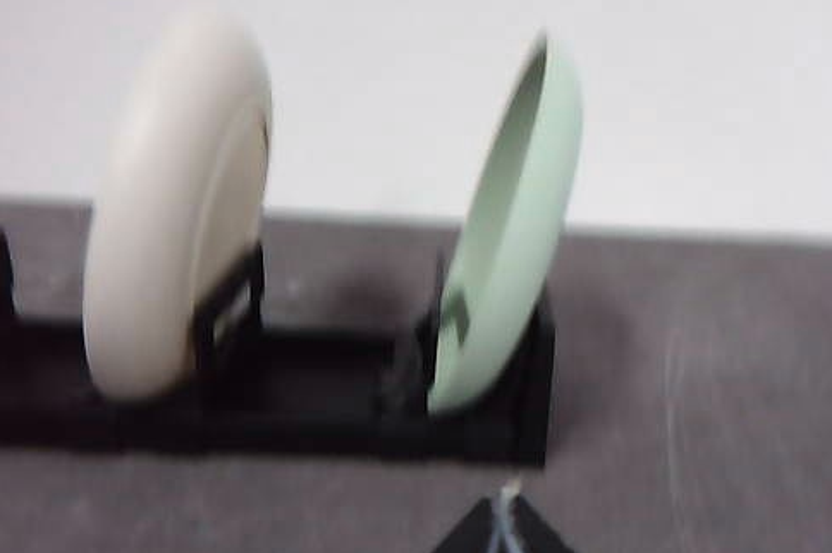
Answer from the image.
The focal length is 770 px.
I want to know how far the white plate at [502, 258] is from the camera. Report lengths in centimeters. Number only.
31.4
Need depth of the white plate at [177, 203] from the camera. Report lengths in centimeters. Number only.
31.6
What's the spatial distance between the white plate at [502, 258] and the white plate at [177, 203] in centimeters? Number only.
13.4
